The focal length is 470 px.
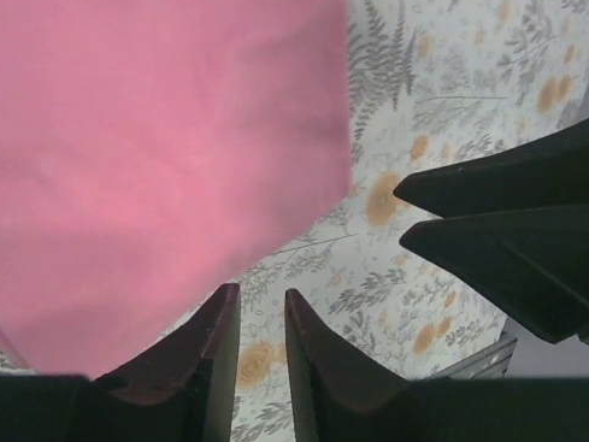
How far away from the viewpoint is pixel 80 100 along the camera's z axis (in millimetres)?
191

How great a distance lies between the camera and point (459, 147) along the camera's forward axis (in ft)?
1.490

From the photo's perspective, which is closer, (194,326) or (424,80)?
(194,326)

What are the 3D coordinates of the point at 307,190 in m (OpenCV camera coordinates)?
(0.008, -0.020, 0.312)

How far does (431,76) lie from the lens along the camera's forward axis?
389mm

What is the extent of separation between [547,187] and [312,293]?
0.205 metres

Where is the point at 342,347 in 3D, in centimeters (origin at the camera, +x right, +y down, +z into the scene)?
(0.9, 2.5, 9.3)

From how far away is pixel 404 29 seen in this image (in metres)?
0.347

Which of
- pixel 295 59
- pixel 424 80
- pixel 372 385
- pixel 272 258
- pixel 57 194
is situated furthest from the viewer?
pixel 424 80

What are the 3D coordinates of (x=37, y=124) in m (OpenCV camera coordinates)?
(-0.101, -0.038, 0.181)

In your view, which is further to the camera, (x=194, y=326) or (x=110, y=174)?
(x=110, y=174)

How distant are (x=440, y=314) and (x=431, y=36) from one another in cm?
31.0

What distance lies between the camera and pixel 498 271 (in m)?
0.195

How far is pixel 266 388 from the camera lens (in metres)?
0.374

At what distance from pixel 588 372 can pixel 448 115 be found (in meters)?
0.489

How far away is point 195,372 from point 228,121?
184 millimetres

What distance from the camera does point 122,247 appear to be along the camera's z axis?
21.4 centimetres

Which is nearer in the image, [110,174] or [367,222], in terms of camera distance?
[110,174]

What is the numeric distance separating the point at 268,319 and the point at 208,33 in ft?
0.674

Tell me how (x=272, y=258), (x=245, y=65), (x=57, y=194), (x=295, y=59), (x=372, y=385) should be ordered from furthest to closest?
(x=272, y=258), (x=295, y=59), (x=245, y=65), (x=57, y=194), (x=372, y=385)

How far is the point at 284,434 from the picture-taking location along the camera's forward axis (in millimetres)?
413

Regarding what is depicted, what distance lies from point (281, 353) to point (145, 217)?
19.4 centimetres

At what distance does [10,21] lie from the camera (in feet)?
0.554
